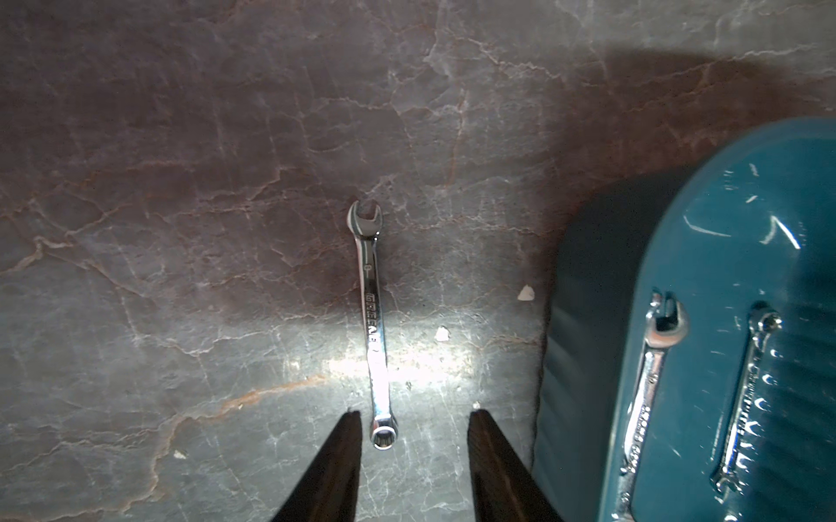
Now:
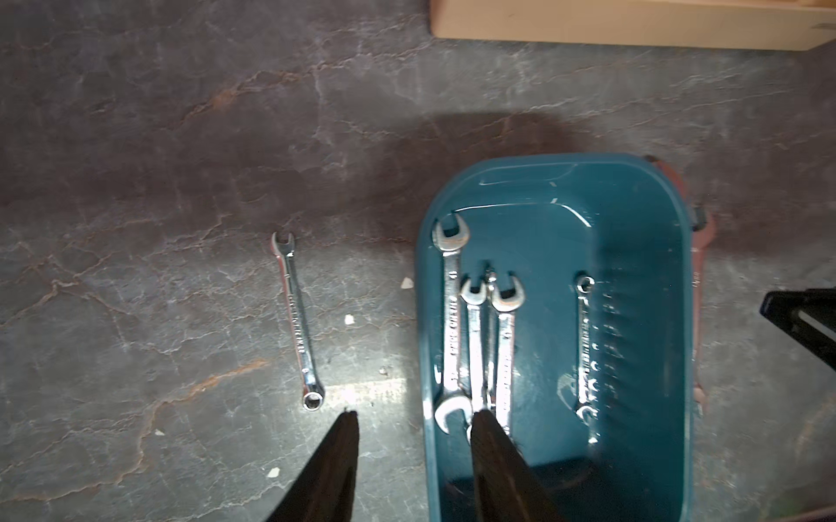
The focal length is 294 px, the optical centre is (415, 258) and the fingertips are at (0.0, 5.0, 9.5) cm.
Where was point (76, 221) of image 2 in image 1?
[68, 152]
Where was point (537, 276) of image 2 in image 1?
[704, 303]
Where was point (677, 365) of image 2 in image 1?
out of view
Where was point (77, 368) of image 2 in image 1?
[71, 362]
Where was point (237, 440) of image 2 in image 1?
[279, 474]
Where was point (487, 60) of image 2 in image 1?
out of view
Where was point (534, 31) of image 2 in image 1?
out of view
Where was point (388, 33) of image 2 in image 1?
out of view
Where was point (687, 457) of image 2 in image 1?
out of view
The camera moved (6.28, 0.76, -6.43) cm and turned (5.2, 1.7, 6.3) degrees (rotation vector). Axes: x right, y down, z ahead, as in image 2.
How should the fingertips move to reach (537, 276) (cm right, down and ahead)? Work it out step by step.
In image 1: (704, 303)
Lens distortion: small
Corrected for the turn = (704, 303) rotated by (-5.2, -1.7, -6.3) degrees = (695, 298)
Shift in x = 695 - 537 = 158 px
Pixels from centre = 695 - 415 = 280 px
Depth = (focal length * move right - pixels from centre * move ahead) / shift = (294 * 6.28 - 280 * (-6.43)) / 158 = (1846.32 - (-1800.4)) / 158 = 3646.72 / 158 = 23.1 cm
Right of the camera = (x - centre x) * depth / focal length = (537 - 415) * 23.1 / 294 = 9.6 cm
Down from the camera = (y - centre y) * depth / focal length = (276 - 258) * 23.1 / 294 = 1.4 cm
From the fingertips = (right, down, depth) - fingertips = (9.6, 1.4, 23.1) - (0.0, 5.0, 9.5) = (9.6, -3.6, 13.6) cm
Is that point where the fingertips would close? no
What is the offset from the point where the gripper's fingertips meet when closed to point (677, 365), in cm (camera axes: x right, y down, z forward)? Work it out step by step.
In image 1: out of view, so can't triangulate
Depth by eye ≈ 18.3 cm
Right of the camera ≈ 16.4 cm
Down from the camera ≈ 6.3 cm
From the fingertips = (right, down, depth) - fingertips = (16.4, 6.3, 18.3) - (0.0, 5.0, 9.5) = (16.4, 1.3, 8.8) cm
Is that point where the fingertips would close? no
